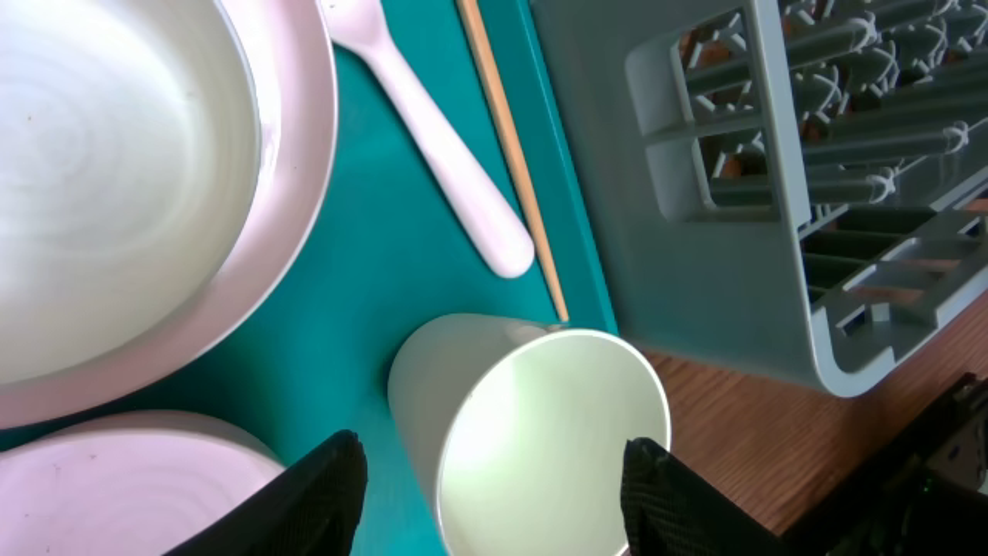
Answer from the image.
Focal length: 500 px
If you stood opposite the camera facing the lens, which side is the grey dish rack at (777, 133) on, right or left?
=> left
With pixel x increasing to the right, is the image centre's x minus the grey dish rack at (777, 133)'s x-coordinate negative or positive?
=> negative
